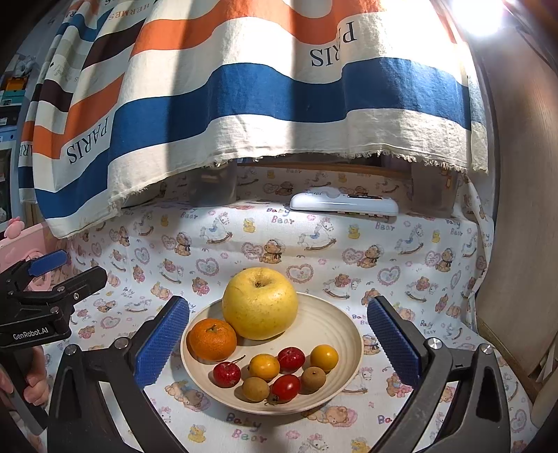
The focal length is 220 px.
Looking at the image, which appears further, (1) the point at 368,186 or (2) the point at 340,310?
(1) the point at 368,186

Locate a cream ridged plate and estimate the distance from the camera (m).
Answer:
(334, 330), 0.243 m

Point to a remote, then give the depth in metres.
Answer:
(344, 205), 0.252 metres

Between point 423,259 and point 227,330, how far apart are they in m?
0.279

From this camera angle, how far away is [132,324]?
23.4 cm

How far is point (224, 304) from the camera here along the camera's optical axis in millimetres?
225

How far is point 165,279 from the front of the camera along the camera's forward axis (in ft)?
1.053

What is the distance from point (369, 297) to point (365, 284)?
2.5 centimetres

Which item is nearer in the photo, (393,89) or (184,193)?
(393,89)

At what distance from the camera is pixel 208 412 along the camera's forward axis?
0.134 m

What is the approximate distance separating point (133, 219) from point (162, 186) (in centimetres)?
13.4

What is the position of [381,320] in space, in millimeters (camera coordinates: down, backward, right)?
(41, -88, 49)

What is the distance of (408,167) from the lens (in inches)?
15.89

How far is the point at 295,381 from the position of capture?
0.156m

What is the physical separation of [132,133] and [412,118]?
305mm

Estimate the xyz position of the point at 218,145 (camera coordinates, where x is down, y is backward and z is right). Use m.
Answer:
(-0.091, -0.196, -0.061)

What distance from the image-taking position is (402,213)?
26.4 cm

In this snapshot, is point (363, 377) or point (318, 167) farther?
point (318, 167)

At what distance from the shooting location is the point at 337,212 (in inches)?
10.34

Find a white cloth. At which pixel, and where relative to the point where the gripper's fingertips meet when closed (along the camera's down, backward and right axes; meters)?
(400, 251), offset (-0.014, -0.131, 0.166)
